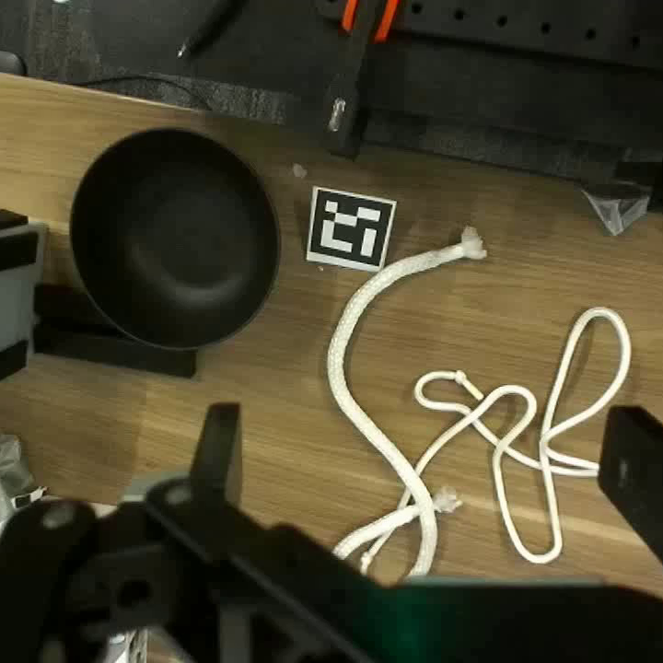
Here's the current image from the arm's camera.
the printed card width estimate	6.7 cm
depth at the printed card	54.4 cm
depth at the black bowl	58.2 cm
